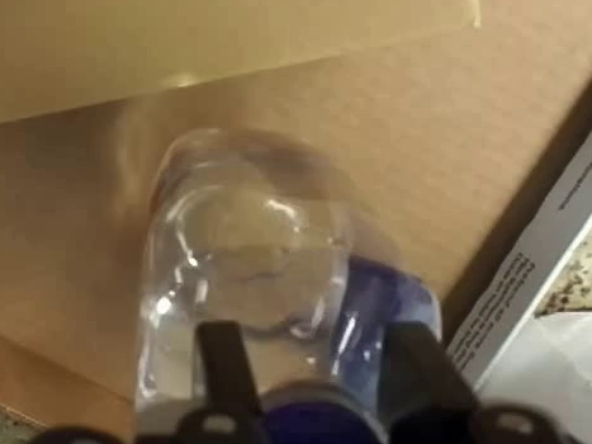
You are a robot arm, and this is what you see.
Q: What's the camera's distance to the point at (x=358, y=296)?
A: Roughly 19cm.
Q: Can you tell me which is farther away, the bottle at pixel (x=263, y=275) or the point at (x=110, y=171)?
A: The point at (x=110, y=171).
